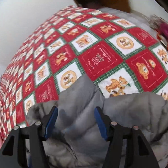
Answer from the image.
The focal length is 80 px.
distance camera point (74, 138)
about 11.8 cm
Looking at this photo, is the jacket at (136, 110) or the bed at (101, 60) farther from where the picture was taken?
the bed
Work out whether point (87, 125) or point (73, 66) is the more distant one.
point (73, 66)
